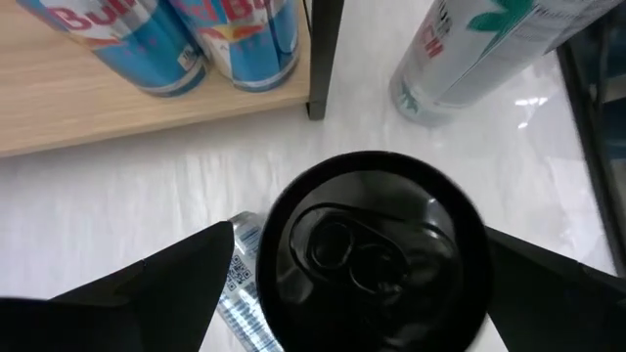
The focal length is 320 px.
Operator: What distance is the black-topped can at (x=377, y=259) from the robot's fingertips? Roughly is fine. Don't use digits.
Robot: four centimetres
